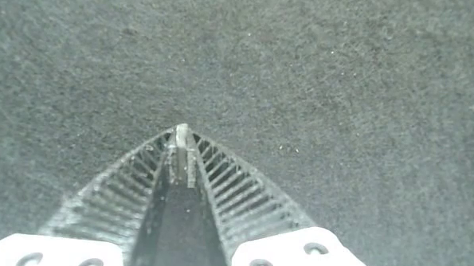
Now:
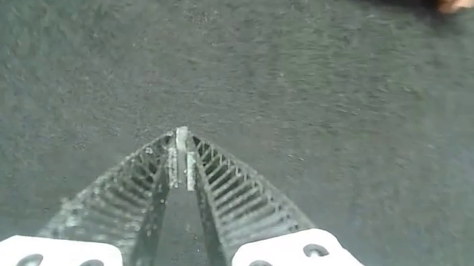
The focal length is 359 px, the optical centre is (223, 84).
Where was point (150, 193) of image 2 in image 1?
on the gripper
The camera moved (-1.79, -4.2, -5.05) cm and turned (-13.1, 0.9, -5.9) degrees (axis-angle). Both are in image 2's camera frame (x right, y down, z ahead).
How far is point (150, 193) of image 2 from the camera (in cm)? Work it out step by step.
Same point in image 1: it moves with the camera, so can't triangulate
Depth ≈ 9.8 cm
